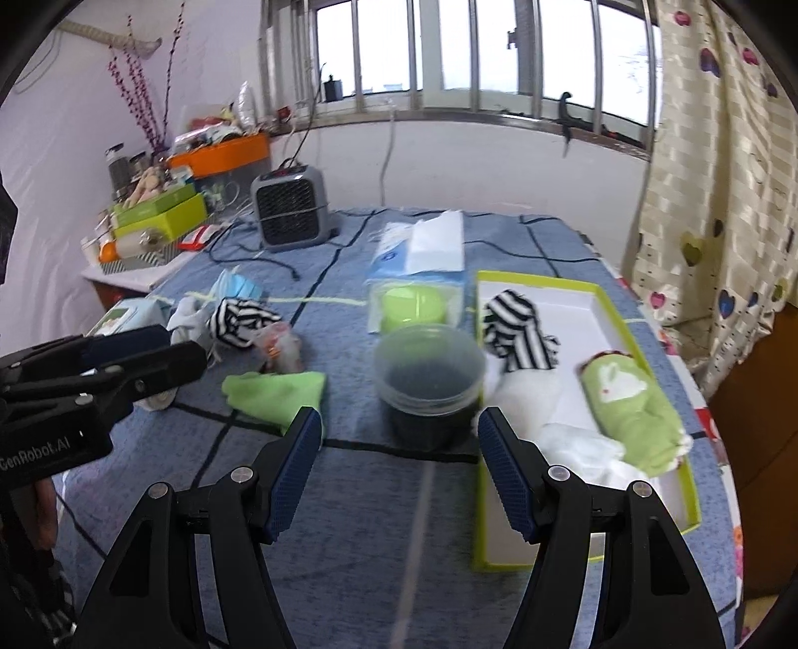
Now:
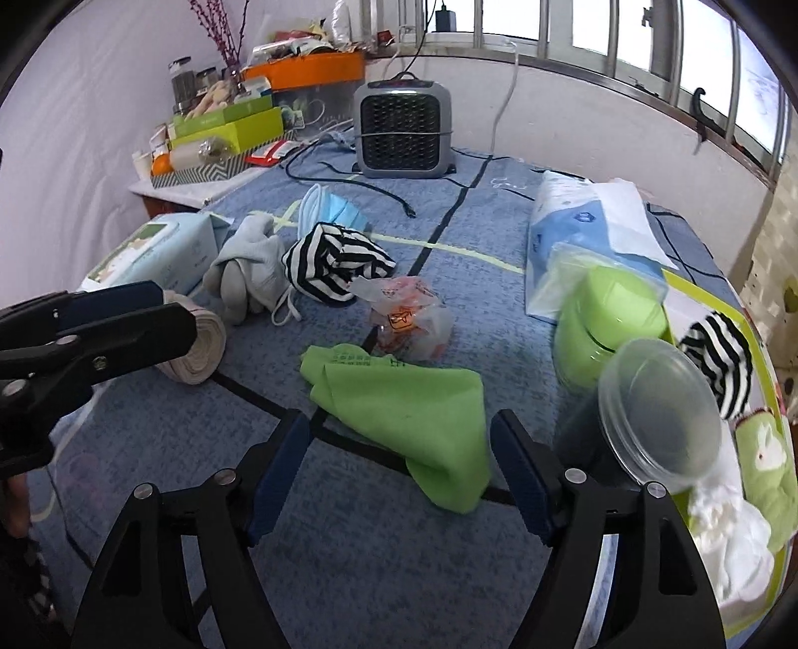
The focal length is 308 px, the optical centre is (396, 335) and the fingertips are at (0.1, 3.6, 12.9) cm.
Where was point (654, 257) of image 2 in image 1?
[446, 268]
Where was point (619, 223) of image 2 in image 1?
[425, 250]
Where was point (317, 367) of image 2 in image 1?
[230, 386]
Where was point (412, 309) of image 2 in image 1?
[275, 341]
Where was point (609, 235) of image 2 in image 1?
[406, 263]
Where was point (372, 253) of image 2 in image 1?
[260, 312]
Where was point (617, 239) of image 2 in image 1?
[413, 264]
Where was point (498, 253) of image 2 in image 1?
[355, 295]
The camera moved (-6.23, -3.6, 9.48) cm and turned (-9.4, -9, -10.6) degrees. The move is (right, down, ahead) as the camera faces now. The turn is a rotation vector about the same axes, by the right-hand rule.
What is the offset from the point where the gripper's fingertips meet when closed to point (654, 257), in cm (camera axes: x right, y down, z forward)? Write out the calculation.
Match in image 1: (446, 268)
Lens distortion: too large to triangulate
Depth by eye ≈ 12.7 cm
Right of the camera ≈ 14.9 cm
Down from the camera ≈ -4.5 cm
Offset = (right, down, depth) - fingertips = (14.9, -4.5, 12.7) - (0.1, 3.6, 12.9) = (14.8, -8.1, -0.2) cm
Would closing now pinch that exact spot? no
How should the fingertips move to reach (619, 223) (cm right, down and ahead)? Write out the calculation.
Match in image 1: (425, 250)
Lens distortion: too large to triangulate
Depth by eye ≈ 15.3 cm
Right of the camera ≈ 14.6 cm
Down from the camera ≈ -7.3 cm
Offset = (right, down, depth) - fingertips = (14.6, -7.3, 15.3) - (0.1, 3.6, 12.9) = (14.5, -10.9, 2.4) cm
Would closing now pinch that exact spot? no
